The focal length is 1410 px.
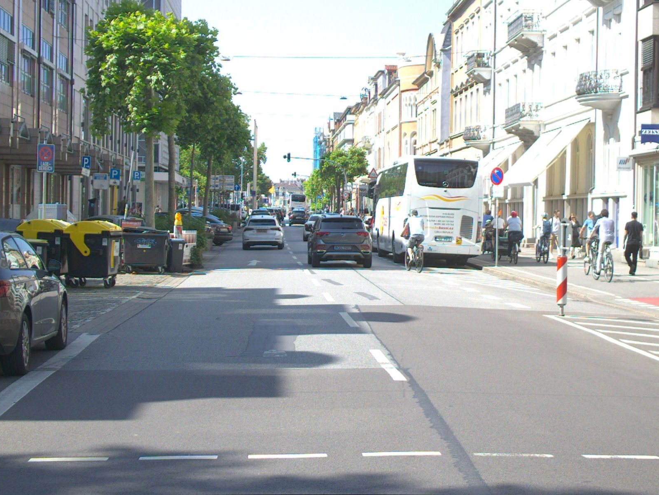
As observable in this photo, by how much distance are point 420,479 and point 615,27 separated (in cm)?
4505

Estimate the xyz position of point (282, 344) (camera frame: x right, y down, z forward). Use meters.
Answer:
(-0.57, 1.16, 17.08)

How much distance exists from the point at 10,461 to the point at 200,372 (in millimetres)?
5221

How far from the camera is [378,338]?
58.7 ft

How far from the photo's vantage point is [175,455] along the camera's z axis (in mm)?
9376

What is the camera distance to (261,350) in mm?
16375

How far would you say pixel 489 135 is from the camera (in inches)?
3056

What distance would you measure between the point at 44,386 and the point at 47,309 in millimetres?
800

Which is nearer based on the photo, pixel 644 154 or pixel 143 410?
pixel 143 410

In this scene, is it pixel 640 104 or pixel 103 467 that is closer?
pixel 103 467

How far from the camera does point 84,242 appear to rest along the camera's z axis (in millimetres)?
30469

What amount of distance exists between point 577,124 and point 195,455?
5053 centimetres

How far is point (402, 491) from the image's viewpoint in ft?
26.4

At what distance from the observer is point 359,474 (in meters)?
8.50

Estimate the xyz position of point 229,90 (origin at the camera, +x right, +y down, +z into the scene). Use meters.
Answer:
(-2.88, -4.48, 40.67)

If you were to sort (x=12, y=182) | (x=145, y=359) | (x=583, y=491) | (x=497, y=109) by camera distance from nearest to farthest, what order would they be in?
(x=583, y=491) → (x=145, y=359) → (x=12, y=182) → (x=497, y=109)

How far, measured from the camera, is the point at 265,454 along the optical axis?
9.39m

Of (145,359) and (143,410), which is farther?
(145,359)

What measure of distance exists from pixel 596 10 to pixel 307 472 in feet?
160

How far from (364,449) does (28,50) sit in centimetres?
5350

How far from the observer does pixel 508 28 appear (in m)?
76.2

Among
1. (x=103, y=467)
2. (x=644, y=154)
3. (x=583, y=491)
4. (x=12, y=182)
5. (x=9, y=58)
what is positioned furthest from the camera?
(x=12, y=182)

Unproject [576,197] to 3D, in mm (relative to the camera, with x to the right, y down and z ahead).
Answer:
(10047, -2033, 57631)
